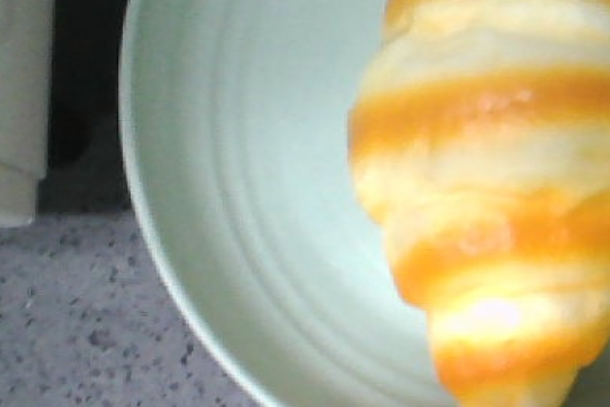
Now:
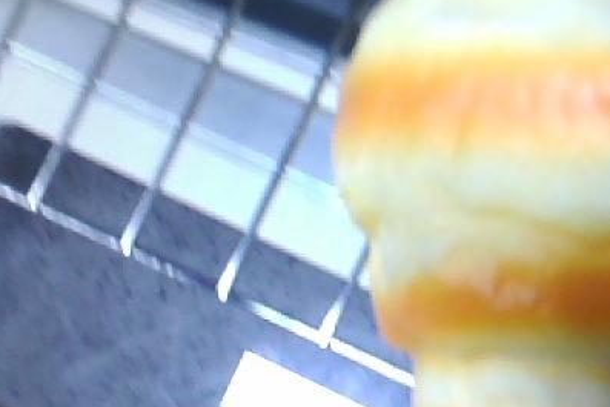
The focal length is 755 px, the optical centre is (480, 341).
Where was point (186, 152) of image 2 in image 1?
out of view
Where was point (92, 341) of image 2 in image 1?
out of view
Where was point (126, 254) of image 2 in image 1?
out of view
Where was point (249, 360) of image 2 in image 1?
out of view
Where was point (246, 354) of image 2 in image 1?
out of view
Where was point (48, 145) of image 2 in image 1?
out of view
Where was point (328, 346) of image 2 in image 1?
out of view
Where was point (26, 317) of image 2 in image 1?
out of view
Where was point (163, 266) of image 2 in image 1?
out of view
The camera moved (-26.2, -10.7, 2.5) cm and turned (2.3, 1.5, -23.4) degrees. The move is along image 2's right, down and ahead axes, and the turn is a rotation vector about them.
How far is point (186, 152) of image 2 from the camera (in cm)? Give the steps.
Match in image 1: out of view, so can't triangulate
Depth ≈ 19.0 cm
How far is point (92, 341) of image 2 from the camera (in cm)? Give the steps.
Match in image 1: out of view, so can't triangulate
Depth ≈ 22.9 cm
